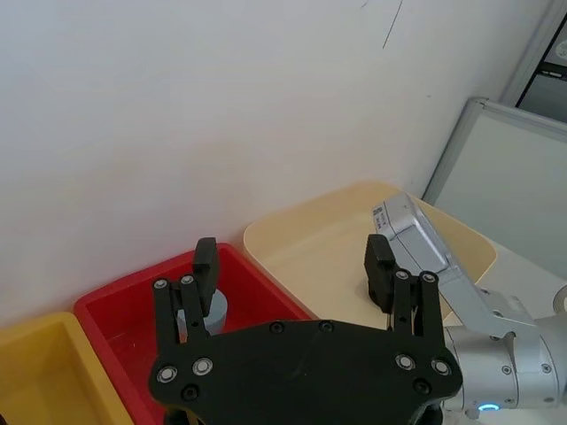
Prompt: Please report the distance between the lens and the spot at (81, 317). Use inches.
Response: 12.4in.

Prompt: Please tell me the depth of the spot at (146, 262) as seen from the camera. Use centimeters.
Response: 38.2cm.

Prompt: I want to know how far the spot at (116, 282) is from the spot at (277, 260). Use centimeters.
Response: 23.4cm.

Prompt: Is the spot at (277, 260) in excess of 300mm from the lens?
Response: Yes.

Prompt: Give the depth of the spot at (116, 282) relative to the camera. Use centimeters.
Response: 36.0cm.

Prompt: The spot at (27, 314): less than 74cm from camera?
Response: Yes.

